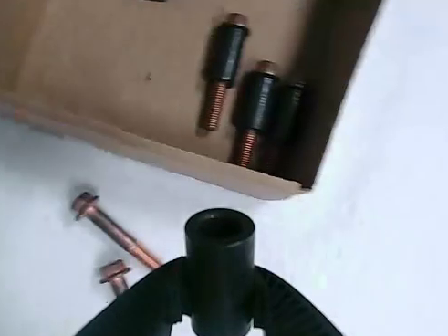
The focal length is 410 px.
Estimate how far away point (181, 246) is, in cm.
26.7
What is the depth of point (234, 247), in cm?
11.4
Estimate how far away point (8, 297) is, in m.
0.252
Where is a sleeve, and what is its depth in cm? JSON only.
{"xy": [221, 262], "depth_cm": 11.6}
